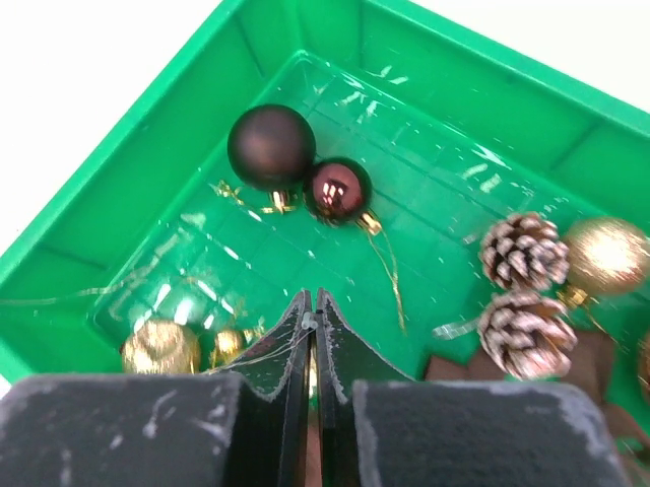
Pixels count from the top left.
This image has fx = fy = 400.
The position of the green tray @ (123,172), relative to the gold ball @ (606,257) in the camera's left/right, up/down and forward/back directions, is 229 millimetres to the left, 42 millimetres up and 23 millimetres forward.
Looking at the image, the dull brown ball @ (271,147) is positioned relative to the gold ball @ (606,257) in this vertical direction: up.
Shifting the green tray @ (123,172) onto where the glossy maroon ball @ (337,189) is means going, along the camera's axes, 108 millimetres to the right, 8 millimetres down and 0 millimetres back.
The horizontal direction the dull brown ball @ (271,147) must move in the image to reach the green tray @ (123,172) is left.
